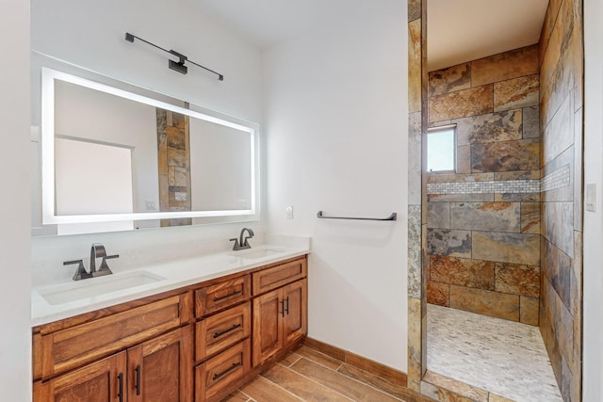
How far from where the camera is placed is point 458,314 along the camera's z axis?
283cm

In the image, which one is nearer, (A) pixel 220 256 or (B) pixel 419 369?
(B) pixel 419 369

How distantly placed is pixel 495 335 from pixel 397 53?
8.33 ft

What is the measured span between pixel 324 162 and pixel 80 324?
177 centimetres

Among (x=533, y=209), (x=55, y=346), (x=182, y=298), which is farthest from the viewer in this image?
(x=533, y=209)

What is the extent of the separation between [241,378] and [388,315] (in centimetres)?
108

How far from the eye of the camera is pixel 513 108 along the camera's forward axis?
2648mm

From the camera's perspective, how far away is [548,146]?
2.14m

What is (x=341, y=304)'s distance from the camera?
214 centimetres

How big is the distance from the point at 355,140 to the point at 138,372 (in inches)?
75.1

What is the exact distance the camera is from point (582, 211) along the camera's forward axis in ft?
4.16

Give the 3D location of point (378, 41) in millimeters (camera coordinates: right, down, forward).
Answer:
(556, -1152, 1945)

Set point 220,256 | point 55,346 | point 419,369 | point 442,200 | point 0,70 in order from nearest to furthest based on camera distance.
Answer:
point 0,70, point 55,346, point 419,369, point 220,256, point 442,200

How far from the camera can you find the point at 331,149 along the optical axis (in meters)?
2.19

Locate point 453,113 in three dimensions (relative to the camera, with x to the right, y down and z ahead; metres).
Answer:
(1.68, -0.97, 2.97)

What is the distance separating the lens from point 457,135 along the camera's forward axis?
296 centimetres

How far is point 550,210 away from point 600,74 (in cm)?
135

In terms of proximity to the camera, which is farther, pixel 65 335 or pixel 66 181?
pixel 66 181

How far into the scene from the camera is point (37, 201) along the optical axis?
1.35 metres

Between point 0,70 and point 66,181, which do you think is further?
point 66,181

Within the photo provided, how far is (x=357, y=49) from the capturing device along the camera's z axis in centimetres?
205

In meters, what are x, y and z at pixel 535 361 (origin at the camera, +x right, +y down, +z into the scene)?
(1.75, 1.20, 2.01)

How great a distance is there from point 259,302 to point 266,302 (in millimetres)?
68
